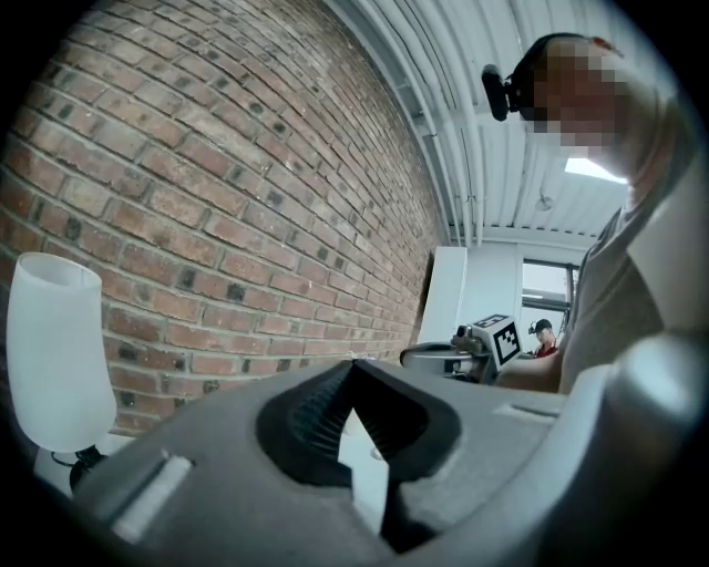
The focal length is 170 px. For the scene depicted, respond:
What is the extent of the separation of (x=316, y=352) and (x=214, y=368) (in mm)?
313

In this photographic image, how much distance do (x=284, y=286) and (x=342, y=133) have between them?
561 mm

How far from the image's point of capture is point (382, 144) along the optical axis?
2.194ft

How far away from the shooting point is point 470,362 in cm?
20.3

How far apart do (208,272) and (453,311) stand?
4.598 ft

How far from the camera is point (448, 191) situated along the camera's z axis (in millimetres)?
1383

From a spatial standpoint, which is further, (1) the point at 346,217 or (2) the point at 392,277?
(2) the point at 392,277

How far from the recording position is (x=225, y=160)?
0.250 meters

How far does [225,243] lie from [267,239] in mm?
96

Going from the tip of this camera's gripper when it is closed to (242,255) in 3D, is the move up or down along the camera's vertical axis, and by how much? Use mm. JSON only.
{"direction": "up", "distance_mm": 114}

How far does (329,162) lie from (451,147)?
1.136m

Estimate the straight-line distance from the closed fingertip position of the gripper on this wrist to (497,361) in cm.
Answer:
22.1

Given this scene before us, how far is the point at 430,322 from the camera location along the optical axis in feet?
4.080

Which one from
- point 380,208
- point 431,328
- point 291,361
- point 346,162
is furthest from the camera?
point 431,328

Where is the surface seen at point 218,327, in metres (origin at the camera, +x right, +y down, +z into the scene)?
(-0.294, 0.097, 0.298)

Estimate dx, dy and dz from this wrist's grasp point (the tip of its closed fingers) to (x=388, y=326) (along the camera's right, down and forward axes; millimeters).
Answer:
(187, 197, 827)

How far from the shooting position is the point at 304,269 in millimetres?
458

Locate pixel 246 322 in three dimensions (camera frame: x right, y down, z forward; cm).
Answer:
(-25.3, 9.4, 34.8)

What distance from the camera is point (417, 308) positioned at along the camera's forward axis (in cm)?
132.9

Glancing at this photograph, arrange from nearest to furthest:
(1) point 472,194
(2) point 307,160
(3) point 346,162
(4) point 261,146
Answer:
(4) point 261,146, (2) point 307,160, (3) point 346,162, (1) point 472,194

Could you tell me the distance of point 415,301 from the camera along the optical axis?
1.278 meters

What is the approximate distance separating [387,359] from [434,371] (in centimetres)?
87.9

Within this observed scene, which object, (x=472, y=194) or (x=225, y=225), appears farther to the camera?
(x=472, y=194)

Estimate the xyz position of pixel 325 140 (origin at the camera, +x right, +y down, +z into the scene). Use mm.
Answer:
(-92, -452, 428)

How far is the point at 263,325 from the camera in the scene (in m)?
0.382

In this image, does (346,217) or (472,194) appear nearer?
(346,217)

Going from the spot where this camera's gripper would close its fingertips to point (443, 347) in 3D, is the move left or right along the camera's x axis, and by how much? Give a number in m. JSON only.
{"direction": "right", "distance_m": 0.155}
